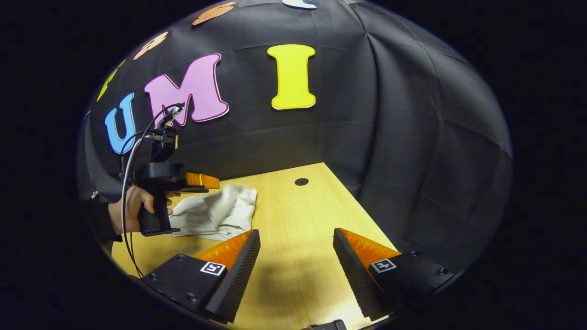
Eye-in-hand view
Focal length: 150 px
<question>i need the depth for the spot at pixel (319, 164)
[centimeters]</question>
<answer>Around 65.8 centimeters.</answer>
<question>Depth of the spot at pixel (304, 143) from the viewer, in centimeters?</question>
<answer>Around 58.2 centimeters.</answer>
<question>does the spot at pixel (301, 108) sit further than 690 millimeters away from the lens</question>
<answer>No.</answer>
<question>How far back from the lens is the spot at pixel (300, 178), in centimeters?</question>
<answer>Around 57.9 centimeters.</answer>
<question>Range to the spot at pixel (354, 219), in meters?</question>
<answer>Around 0.340 meters.</answer>
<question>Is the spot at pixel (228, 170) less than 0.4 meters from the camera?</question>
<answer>No.</answer>
